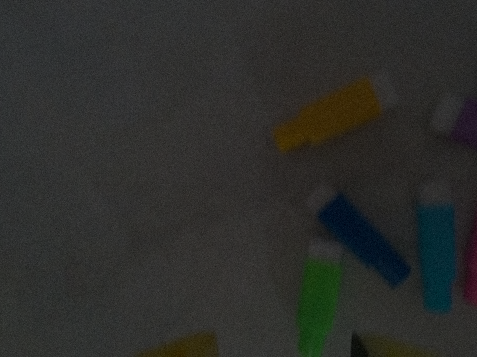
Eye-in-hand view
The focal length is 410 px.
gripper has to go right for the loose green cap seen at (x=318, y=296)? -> yes
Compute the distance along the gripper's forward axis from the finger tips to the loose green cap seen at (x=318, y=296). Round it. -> Around 4 cm to go.
